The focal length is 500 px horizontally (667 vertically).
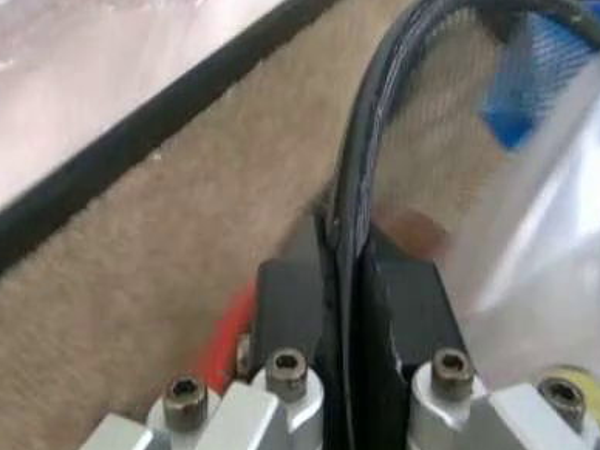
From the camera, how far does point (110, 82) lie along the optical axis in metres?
0.347

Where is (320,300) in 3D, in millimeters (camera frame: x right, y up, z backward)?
(5, -12, -104)

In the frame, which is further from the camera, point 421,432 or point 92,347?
point 92,347

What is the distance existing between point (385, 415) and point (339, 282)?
29mm

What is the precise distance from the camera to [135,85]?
1.228 feet

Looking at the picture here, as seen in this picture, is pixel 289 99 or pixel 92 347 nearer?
pixel 92 347

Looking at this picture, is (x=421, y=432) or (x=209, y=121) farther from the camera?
(x=209, y=121)

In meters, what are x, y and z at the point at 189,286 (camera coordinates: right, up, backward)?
(-0.092, -0.039, -0.424)

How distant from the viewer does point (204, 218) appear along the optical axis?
1.493ft

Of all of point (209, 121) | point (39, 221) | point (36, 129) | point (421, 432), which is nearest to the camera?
point (421, 432)

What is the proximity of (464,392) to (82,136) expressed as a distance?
1.095 feet

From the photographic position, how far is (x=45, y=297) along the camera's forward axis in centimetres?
37.3

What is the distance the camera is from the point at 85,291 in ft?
1.269

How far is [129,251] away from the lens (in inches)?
16.30

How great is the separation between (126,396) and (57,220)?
116 mm

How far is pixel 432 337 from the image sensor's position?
3.71 inches

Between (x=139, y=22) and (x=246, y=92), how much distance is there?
0.199 metres

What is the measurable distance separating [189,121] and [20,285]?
0.189 meters

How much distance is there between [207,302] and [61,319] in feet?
0.376

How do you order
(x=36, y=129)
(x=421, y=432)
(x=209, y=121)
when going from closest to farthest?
(x=421, y=432) → (x=36, y=129) → (x=209, y=121)

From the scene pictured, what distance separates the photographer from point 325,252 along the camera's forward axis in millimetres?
119

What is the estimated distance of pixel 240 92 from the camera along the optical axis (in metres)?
0.527

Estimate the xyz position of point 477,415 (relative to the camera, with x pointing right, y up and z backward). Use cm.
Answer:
(2.7, -2.2, -7.6)
